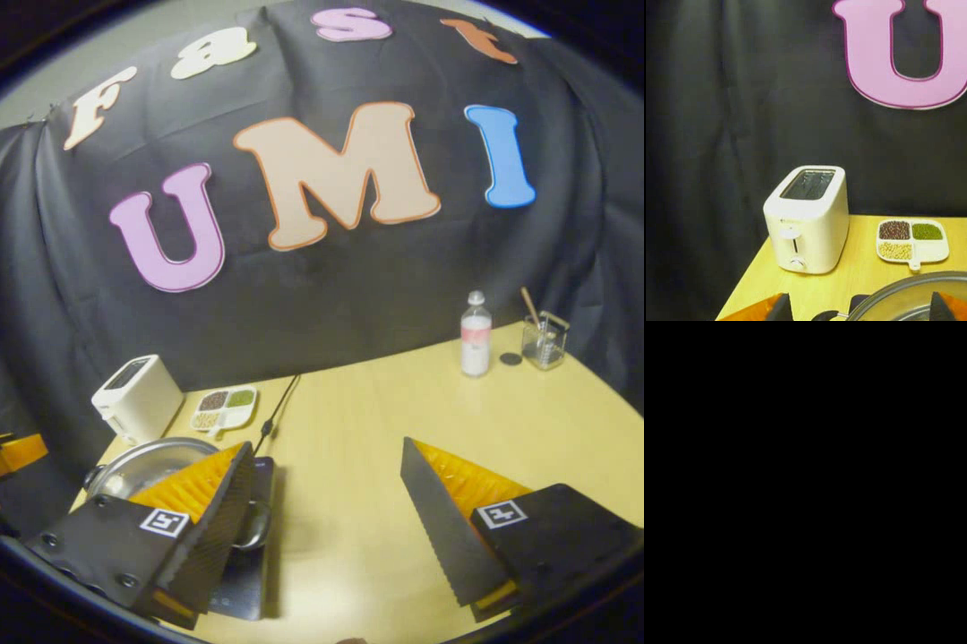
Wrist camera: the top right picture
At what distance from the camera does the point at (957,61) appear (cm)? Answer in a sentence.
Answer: The distance from the camera to the point at (957,61) is 42.6cm.
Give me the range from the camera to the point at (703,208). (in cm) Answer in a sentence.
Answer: The distance from the camera to the point at (703,208) is 60.6cm.
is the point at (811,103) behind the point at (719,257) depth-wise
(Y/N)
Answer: N
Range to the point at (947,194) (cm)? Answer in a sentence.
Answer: The depth at the point at (947,194) is 53.3cm.
